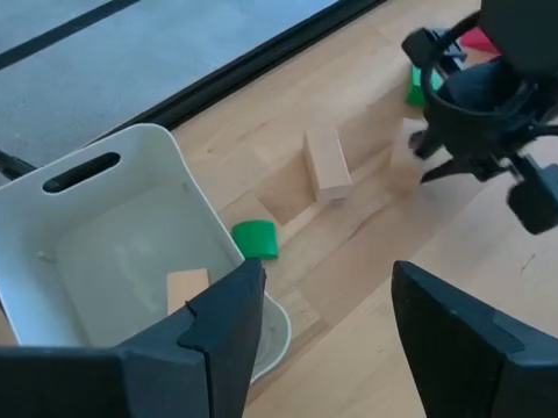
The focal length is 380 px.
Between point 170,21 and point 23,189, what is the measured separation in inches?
55.55

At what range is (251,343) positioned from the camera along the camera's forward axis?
8.7cm

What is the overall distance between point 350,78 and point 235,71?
0.13m

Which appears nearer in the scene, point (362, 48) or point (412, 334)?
point (412, 334)

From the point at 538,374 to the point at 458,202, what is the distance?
33.6 cm

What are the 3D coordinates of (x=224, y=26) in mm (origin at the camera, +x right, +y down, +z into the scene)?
(-207, -707, 1464)

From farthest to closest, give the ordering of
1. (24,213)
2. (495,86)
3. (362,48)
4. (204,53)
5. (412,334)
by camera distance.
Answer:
1. (204,53)
2. (362,48)
3. (24,213)
4. (495,86)
5. (412,334)

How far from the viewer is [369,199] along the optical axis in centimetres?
35.4

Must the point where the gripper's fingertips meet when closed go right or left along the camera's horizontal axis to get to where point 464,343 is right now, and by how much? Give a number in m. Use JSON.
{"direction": "right", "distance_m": 0.019}

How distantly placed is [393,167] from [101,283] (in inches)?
10.89

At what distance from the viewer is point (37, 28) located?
151.0 centimetres

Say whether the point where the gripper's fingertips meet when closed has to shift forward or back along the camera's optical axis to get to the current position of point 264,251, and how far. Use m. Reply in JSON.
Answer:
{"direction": "forward", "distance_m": 0.206}

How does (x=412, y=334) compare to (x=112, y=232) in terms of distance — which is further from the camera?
(x=112, y=232)

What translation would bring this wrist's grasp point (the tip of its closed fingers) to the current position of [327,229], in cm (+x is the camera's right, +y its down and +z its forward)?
(2.9, -0.2, 23.2)

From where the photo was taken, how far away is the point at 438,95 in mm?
253

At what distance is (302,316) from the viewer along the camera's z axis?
1.012 feet

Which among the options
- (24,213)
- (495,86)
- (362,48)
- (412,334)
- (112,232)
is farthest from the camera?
(362,48)

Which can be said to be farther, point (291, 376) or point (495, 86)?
point (291, 376)

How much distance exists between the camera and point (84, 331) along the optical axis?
0.968ft

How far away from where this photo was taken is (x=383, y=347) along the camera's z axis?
299 mm

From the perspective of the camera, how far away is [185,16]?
147.9 cm

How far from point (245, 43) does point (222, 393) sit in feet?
4.97

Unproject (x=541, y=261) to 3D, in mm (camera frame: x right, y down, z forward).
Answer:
(240, 48, 331)

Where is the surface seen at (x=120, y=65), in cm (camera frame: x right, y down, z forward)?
(-56.4, -51.2, 136.4)

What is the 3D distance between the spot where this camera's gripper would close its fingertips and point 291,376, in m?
0.21

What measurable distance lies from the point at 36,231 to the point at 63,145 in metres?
1.07

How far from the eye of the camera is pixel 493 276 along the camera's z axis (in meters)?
0.33
